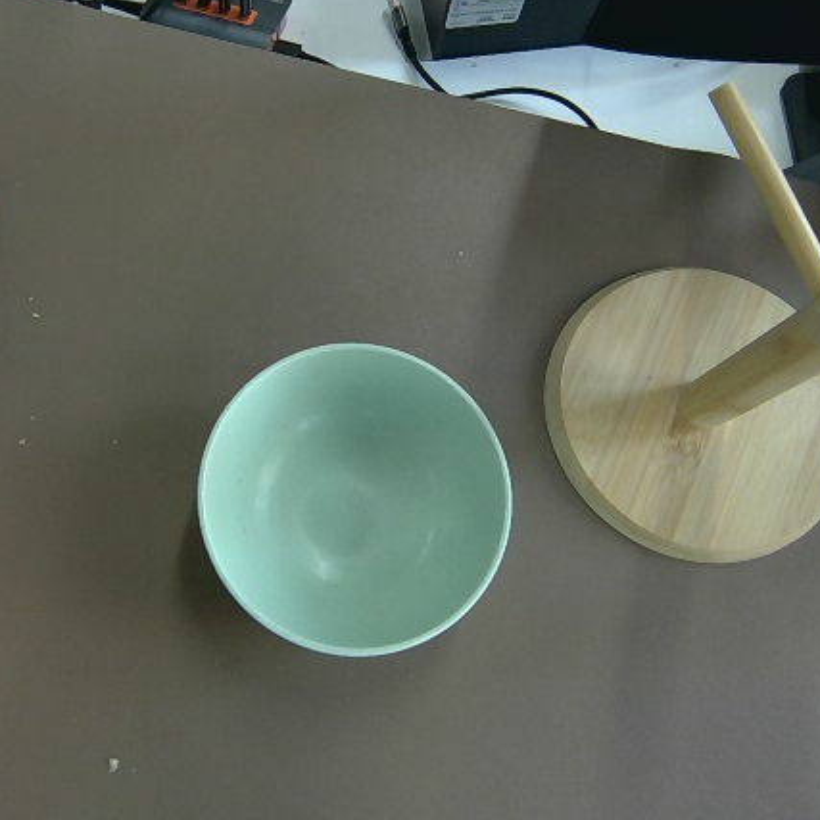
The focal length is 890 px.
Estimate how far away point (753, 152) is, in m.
0.316
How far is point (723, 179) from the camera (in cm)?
49.0
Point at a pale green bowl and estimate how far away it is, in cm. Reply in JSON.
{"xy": [354, 482], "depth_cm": 42.6}
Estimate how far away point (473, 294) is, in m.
0.470
